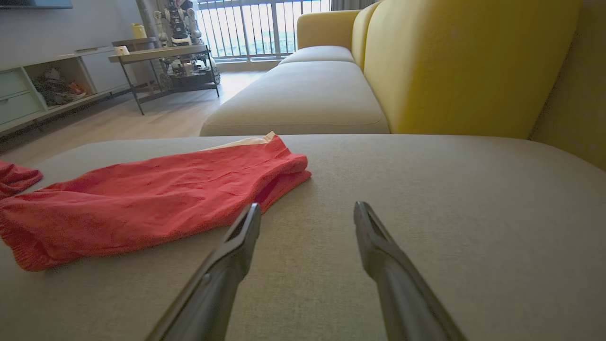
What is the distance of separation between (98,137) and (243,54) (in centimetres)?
282.3

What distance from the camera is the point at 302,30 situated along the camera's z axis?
255.8 cm

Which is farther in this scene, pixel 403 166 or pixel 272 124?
pixel 272 124

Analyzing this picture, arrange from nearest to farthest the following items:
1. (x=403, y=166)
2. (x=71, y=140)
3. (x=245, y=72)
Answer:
(x=403, y=166)
(x=71, y=140)
(x=245, y=72)

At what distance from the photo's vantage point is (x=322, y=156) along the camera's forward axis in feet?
1.212

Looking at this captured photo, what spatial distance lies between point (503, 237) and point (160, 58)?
343.3 centimetres

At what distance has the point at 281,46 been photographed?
142.54 inches

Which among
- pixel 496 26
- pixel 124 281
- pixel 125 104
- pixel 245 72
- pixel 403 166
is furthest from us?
pixel 245 72

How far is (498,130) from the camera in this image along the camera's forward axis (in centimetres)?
54.4

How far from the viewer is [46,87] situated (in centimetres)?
188.5

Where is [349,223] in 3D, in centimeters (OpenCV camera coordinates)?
(4.8, 3.6, 24.6)

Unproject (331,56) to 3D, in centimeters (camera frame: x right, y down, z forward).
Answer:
(20.1, -96.5, 168.1)

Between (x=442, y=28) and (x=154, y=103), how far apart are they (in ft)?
8.528

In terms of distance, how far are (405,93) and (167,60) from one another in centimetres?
308.4

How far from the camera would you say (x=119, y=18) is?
260.3 cm

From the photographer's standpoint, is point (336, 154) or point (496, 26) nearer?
point (336, 154)

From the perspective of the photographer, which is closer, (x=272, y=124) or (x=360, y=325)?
(x=360, y=325)

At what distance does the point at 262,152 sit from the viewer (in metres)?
0.352

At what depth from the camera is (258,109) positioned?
696 mm

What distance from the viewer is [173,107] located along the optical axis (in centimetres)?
214.4

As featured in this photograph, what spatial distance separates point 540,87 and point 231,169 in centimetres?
66.5

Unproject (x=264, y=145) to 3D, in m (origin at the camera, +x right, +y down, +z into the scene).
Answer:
(-0.060, -0.069, 0.363)

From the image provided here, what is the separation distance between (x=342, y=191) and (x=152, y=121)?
2070 mm
